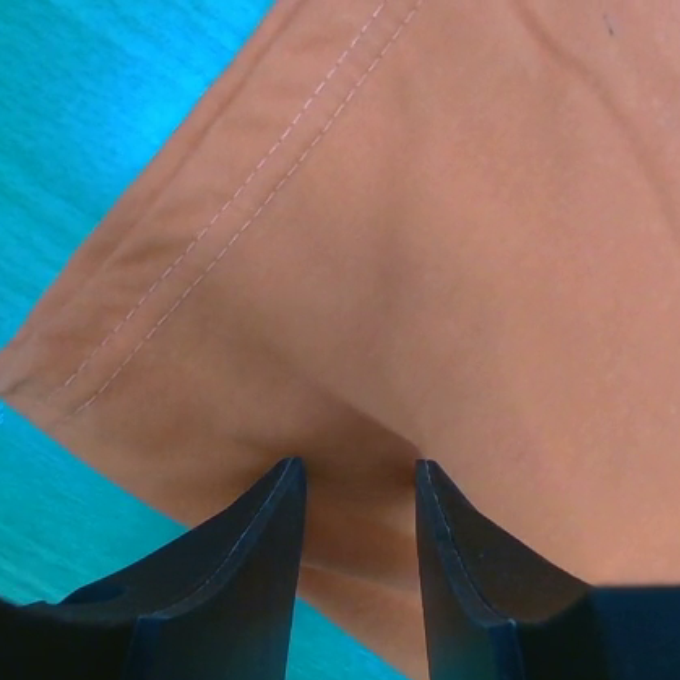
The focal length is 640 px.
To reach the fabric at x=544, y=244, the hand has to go right.
